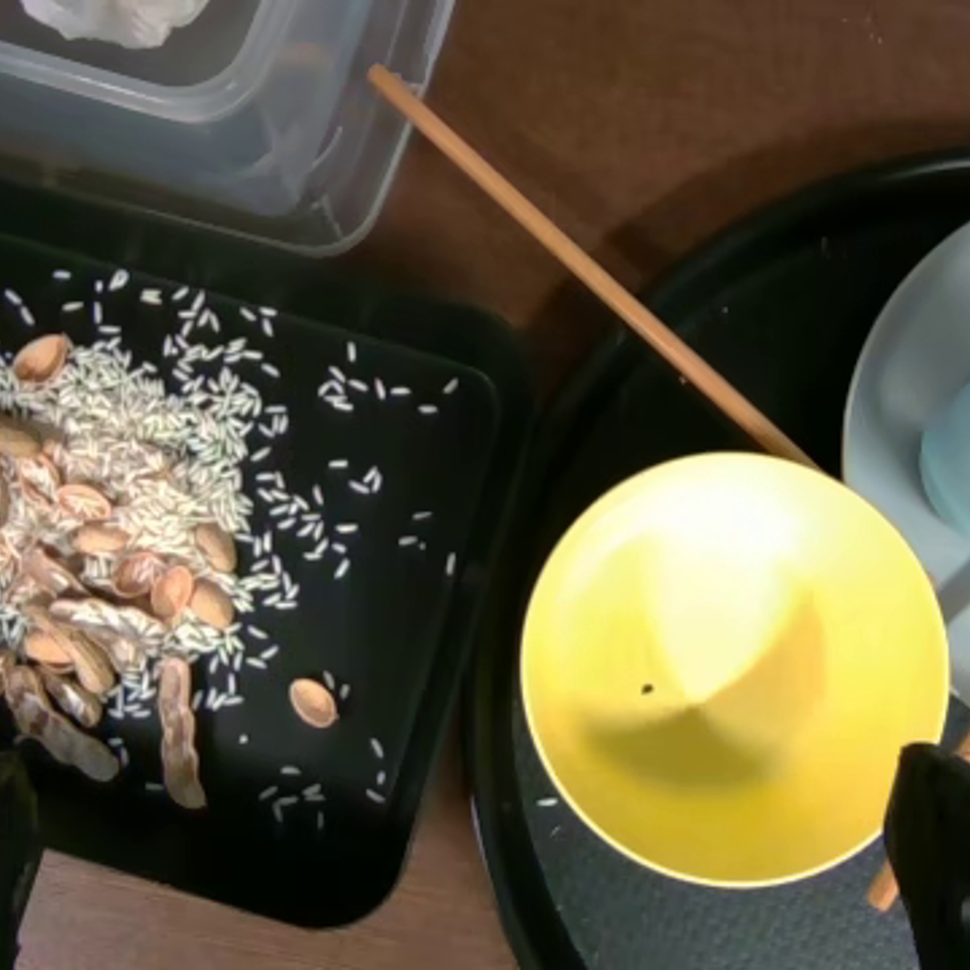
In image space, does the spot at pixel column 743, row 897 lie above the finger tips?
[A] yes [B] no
[B]
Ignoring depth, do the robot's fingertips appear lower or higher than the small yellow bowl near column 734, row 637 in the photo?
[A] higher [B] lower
[B]
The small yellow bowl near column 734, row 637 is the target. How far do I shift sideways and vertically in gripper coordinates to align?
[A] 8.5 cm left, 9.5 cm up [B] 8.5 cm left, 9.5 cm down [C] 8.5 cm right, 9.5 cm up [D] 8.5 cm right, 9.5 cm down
[D]
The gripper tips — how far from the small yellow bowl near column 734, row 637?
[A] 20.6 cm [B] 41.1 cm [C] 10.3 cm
[A]
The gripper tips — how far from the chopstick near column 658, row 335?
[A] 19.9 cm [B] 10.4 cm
[A]
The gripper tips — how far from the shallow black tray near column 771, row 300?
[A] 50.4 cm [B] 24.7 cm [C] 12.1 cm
[B]
